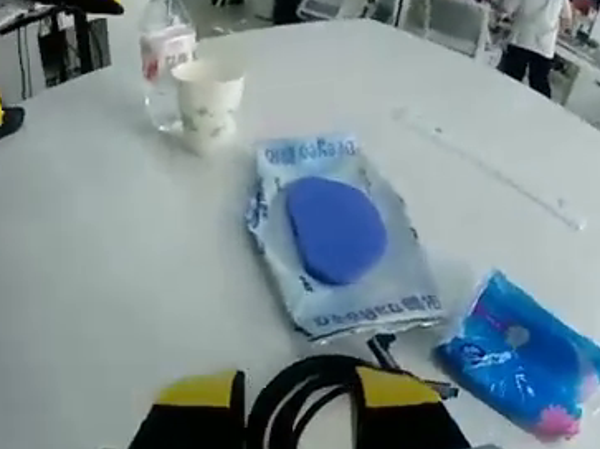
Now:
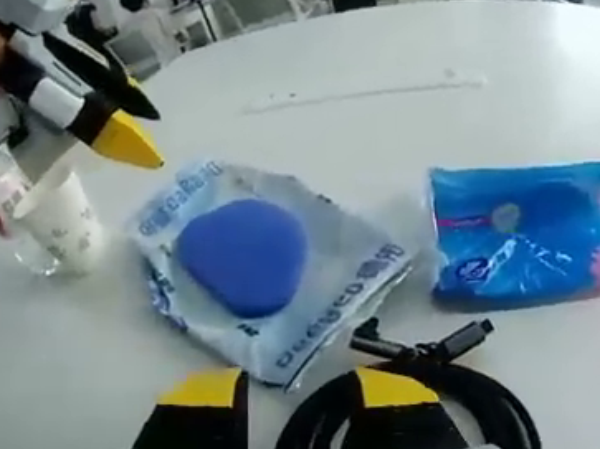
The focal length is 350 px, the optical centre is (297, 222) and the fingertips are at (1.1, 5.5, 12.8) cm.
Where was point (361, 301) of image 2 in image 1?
[393, 319]
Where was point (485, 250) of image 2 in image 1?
[488, 346]
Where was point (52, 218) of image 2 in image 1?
[205, 98]
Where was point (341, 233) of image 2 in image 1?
[409, 265]
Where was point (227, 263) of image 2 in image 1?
[318, 226]
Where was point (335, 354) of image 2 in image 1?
[355, 341]
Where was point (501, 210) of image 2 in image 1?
[517, 329]
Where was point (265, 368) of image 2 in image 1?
[304, 317]
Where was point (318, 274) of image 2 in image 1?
[377, 281]
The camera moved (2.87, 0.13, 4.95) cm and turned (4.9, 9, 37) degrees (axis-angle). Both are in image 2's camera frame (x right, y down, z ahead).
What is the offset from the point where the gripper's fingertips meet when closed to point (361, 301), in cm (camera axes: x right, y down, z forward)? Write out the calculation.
In image 1: (393, 319)
Lens distortion: too large to triangulate
Estimated depth ≈ 16.0 cm
Right of the camera = (x - centre x) · depth / focal length = (361 - 297) · 16.0 / 350 = 2.9 cm
Down from the camera = (y - centre y) · depth / focal length = (301 - 222) · 16.0 / 350 = 3.6 cm
From the fingertips = (right, down, depth) - fingertips = (2.9, 3.6, 16.0) - (1.1, 5.5, 12.8) = (1.8, -1.9, 3.2) cm
Between the fingers? no
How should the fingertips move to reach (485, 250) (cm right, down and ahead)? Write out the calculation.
In image 1: (488, 346)
Lens distortion: too large to triangulate
Estimated depth ≈ 16.7 cm
Right of the camera ≈ 10.0 cm
Down from the camera ≈ 1.5 cm
From the fingertips = (right, down, depth) - fingertips = (10.0, 1.5, 16.7) - (1.1, 5.5, 12.8) = (8.9, -4.0, 3.9) cm
Between the fingers? no
